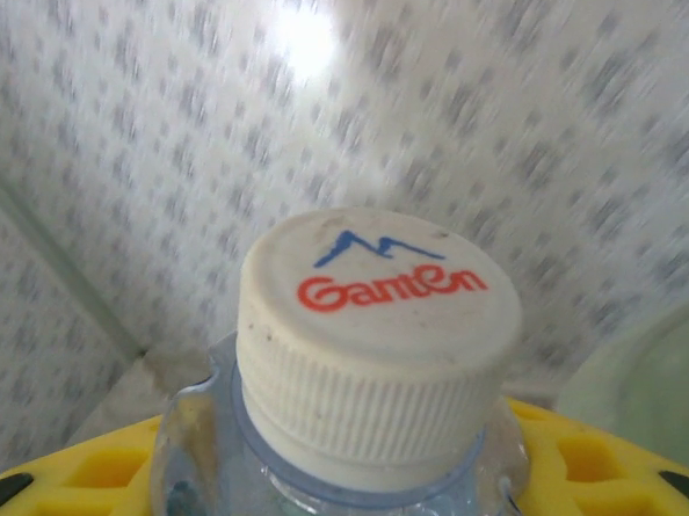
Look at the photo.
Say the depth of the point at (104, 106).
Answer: roughly 55.2 centimeters
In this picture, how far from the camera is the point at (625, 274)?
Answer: roughly 45.9 centimeters
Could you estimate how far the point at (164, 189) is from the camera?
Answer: roughly 61.0 centimeters
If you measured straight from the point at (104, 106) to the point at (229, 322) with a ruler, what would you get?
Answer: roughly 37.8 centimeters
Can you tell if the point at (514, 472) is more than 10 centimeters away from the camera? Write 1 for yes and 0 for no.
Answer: 0
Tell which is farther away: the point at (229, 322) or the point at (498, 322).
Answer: the point at (229, 322)
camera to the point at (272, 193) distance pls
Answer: roughly 55.0 centimeters
